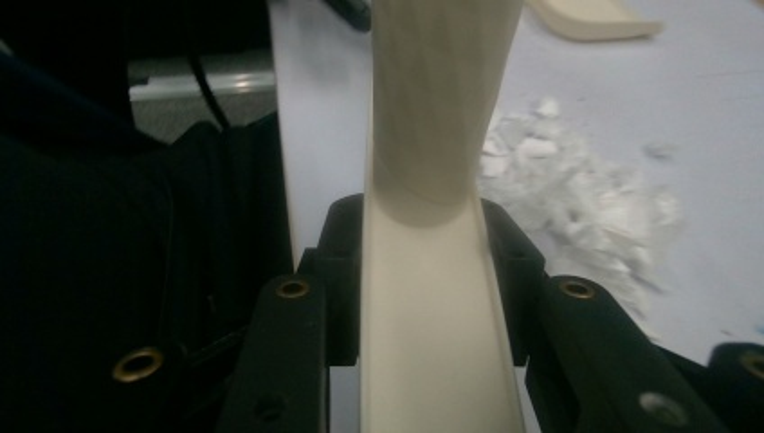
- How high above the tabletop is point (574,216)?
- 0.0 inches
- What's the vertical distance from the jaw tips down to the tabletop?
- 3.4 inches
